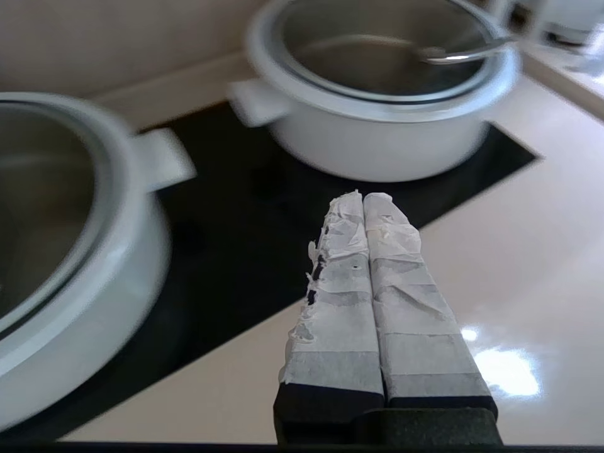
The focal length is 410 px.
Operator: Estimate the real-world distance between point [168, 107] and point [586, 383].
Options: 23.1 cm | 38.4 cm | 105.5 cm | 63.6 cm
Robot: 63.6 cm
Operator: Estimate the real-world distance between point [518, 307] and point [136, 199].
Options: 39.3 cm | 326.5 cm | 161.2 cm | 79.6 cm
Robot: 39.3 cm
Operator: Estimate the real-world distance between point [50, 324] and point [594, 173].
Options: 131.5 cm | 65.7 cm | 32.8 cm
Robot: 65.7 cm
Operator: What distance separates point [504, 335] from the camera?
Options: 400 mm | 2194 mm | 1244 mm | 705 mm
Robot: 400 mm
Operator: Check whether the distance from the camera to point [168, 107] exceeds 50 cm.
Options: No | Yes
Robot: Yes
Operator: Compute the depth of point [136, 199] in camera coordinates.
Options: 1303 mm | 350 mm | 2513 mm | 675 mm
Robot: 350 mm
